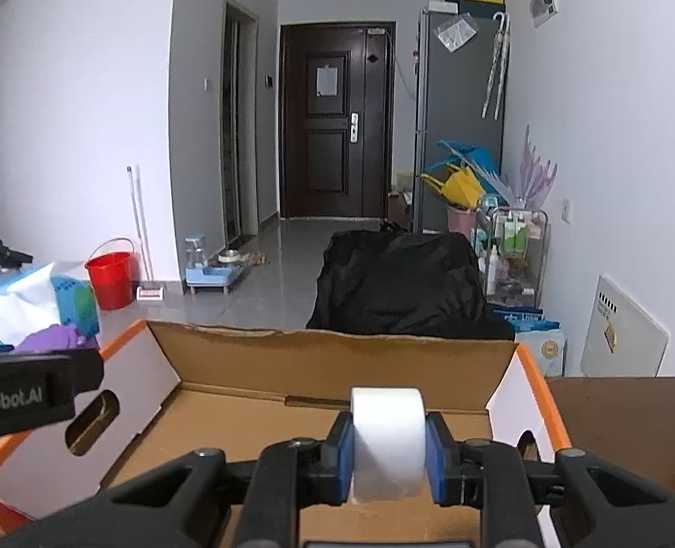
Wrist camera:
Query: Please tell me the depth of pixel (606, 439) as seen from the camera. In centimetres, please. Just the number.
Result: 29.0
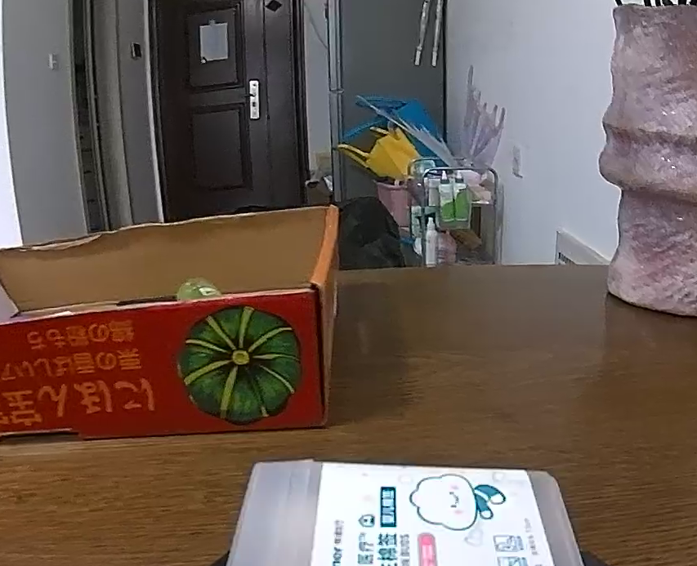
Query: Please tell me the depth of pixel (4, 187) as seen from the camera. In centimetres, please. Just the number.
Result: 242.8
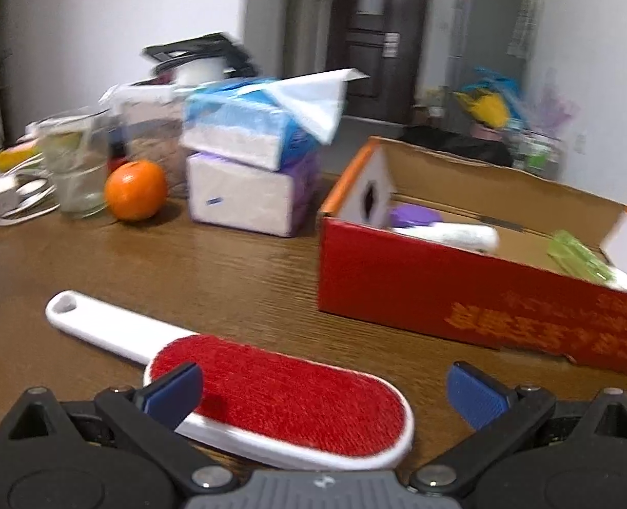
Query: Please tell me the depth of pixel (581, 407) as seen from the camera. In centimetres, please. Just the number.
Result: 7.8
